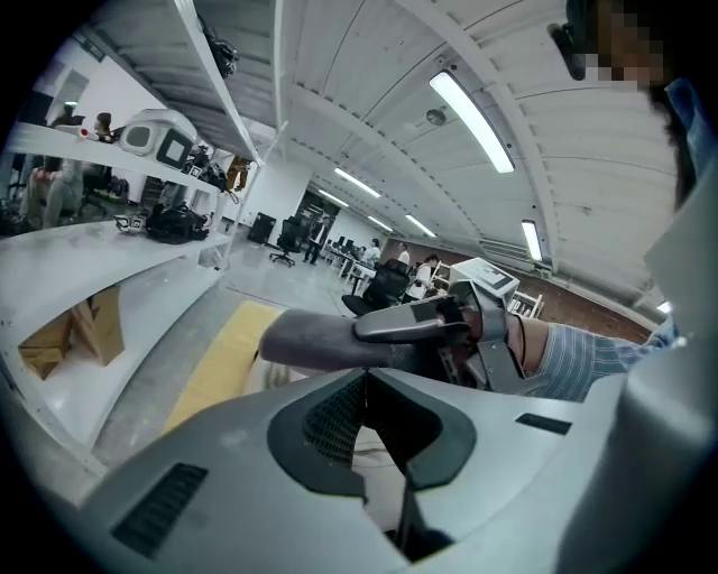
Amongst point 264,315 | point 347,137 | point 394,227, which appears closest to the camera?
point 264,315

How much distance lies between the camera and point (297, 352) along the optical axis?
0.15 m

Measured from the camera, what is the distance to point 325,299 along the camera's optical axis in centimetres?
300.2

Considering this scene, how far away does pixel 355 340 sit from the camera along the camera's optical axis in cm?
15.7

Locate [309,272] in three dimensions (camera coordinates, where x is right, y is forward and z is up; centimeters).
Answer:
(-136.5, 414.6, 34.0)

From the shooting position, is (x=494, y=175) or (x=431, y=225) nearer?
(x=494, y=175)

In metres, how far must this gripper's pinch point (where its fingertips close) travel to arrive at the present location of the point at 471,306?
0.11

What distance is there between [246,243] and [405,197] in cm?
429.3

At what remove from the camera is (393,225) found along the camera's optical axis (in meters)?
5.35

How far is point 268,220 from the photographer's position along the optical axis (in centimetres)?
452.7

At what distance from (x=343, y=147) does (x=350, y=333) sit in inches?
161.52

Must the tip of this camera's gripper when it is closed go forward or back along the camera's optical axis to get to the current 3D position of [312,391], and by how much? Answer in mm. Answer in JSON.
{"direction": "back", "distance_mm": 35}

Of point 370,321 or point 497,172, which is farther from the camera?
point 497,172

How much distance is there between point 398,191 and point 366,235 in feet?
5.70

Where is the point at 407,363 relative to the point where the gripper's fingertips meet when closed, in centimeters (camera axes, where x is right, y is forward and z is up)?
(3.9, 5.8, -2.9)

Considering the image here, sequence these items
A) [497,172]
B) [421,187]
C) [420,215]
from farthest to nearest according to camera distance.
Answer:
[420,215] → [421,187] → [497,172]

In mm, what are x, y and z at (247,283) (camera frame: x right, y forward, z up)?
(-1624, 2111, 47)

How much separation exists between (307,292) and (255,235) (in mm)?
3100

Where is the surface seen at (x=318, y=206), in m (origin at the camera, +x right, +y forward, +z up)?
(-1.455, 5.063, 2.562)

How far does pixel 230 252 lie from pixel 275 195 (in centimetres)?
269.4

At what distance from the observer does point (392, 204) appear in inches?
189.69

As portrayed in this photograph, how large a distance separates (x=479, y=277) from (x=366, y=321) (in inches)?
5.19

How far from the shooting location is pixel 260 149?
3539 millimetres

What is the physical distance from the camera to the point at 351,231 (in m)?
5.18

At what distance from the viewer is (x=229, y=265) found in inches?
89.24

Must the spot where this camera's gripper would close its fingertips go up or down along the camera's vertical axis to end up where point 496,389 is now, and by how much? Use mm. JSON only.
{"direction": "down", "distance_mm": 27}
